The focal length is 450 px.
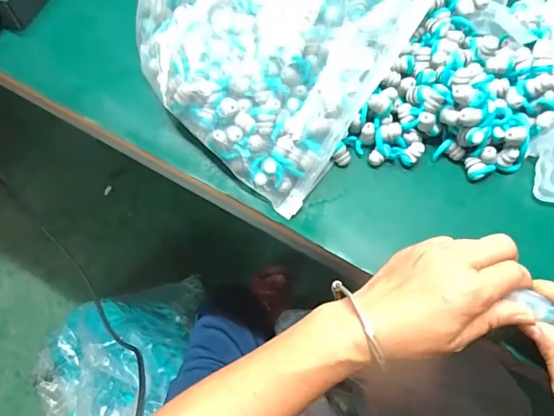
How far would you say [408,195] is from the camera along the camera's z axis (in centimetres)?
38.1

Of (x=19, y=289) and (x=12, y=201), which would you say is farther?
(x=12, y=201)

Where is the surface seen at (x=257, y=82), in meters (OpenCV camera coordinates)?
(-0.016, -0.090, 0.346)

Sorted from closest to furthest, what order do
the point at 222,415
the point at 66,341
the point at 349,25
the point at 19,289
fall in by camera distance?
the point at 222,415
the point at 349,25
the point at 66,341
the point at 19,289

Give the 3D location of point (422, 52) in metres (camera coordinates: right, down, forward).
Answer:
(0.119, -0.125, 0.404)

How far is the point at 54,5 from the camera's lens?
0.455m

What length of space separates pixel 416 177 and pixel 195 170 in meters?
0.184

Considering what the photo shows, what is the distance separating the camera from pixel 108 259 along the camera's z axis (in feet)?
3.437

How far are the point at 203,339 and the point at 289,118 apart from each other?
328 mm

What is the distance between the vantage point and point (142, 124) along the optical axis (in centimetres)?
39.2

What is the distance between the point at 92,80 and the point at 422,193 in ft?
1.001

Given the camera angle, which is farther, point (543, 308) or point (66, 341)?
point (66, 341)

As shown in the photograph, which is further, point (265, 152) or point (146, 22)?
point (146, 22)

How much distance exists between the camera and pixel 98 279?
1.028 m

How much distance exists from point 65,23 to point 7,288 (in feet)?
2.683

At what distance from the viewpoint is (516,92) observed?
373mm

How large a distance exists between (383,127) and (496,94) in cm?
8.7

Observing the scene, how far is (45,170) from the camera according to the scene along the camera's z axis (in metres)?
1.318

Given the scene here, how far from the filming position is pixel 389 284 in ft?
0.994

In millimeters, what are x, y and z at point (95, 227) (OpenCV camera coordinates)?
(-443, 51, 1067)

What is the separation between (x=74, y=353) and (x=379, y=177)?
760 millimetres

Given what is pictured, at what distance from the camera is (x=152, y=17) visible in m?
0.400

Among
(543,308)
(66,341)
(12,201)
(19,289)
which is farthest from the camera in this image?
(12,201)
